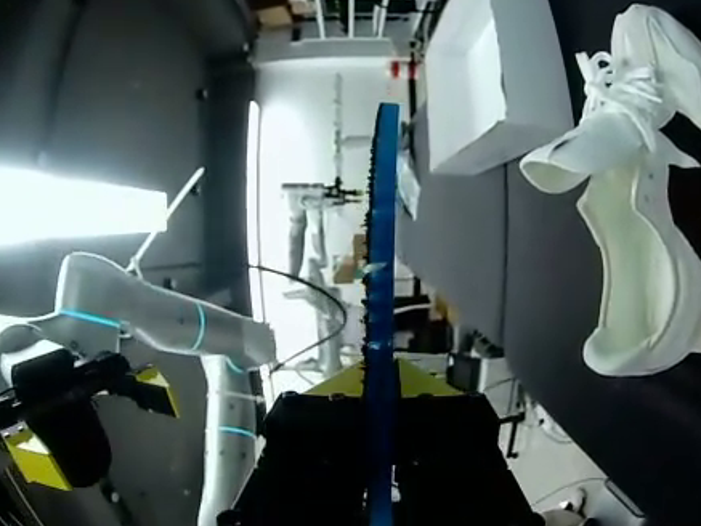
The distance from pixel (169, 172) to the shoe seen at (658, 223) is four hundred forty-one centimetres.
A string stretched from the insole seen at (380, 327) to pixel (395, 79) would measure five hundred centimetres.
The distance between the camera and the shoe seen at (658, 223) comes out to thirteen centimetres.
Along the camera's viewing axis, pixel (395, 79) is four hundred thirty centimetres out.
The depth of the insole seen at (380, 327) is nine centimetres.
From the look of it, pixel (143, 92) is two hundred eighty-five centimetres from the camera.
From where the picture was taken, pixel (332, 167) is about four hundred fifty-two centimetres away.
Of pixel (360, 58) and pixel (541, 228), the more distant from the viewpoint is pixel (360, 58).
